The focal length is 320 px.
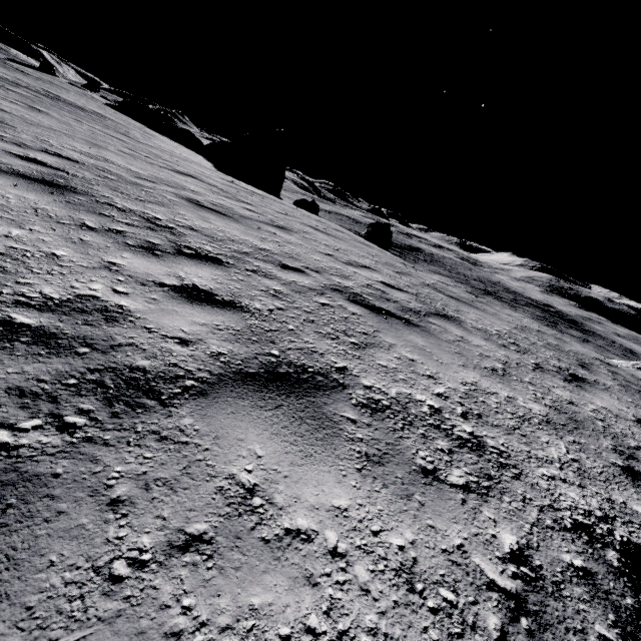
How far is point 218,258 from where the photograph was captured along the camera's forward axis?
374cm

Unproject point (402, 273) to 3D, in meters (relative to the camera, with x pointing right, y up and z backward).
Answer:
(2.03, 1.16, -7.98)

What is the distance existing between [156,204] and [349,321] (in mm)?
3649

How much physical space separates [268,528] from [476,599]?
0.86 metres

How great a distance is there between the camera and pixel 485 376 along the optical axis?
139 inches

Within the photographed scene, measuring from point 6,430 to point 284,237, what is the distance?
5663 mm

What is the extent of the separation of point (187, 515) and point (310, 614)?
513 millimetres

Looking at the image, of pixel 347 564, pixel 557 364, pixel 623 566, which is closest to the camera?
pixel 347 564

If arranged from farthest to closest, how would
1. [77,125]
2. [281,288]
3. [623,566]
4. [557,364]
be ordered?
[77,125] > [557,364] > [281,288] > [623,566]

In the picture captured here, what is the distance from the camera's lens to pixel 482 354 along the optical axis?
4.25m

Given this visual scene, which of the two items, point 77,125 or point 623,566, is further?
point 77,125

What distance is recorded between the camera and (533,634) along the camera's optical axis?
1207 millimetres

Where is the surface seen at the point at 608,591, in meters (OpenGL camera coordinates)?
(1.36, -1.28, -1.52)

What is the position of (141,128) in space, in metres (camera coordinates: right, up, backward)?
(-13.45, 14.43, -24.11)

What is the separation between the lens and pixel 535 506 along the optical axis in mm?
1874

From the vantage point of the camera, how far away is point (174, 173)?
8.63m

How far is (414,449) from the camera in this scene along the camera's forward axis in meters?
1.93

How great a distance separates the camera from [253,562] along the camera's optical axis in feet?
3.53

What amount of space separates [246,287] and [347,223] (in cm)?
6589

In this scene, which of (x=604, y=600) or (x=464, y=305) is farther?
(x=464, y=305)

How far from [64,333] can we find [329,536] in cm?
167

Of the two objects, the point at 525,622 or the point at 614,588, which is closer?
the point at 525,622

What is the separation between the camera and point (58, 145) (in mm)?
6148
